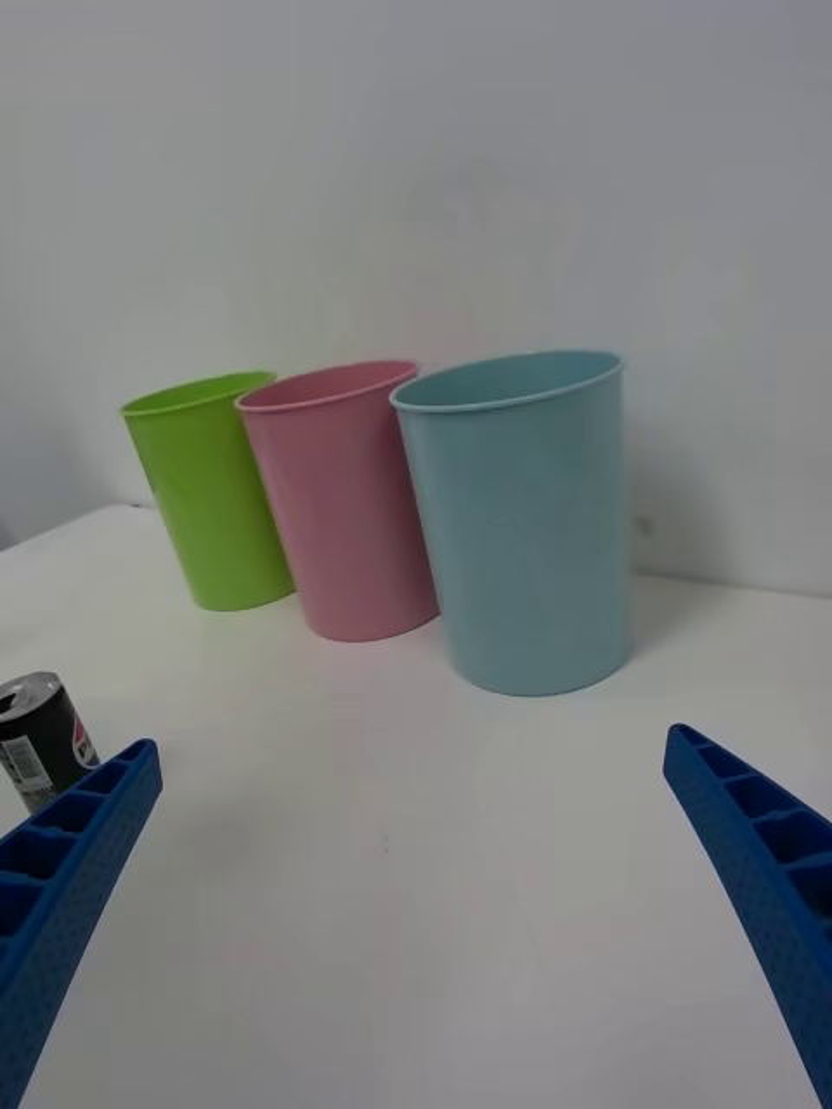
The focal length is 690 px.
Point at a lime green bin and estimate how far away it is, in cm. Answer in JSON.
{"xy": [212, 494], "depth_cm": 67.5}
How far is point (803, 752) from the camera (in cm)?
40.6
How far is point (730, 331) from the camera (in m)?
0.500
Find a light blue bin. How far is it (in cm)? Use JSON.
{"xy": [529, 522], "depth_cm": 44.3}
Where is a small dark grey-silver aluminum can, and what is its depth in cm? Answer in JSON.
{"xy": [42, 740], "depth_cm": 42.8}
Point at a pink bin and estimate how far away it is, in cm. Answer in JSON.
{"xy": [344, 505], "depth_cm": 56.6}
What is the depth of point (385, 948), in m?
0.343
